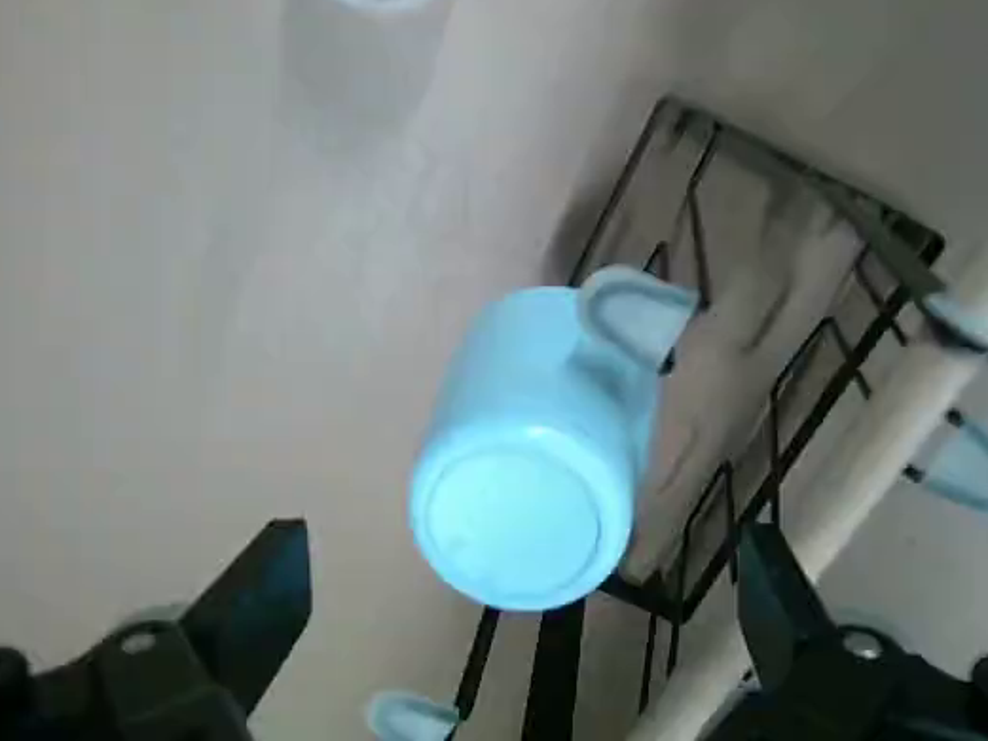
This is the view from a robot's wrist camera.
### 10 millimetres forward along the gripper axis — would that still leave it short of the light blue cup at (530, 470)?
yes

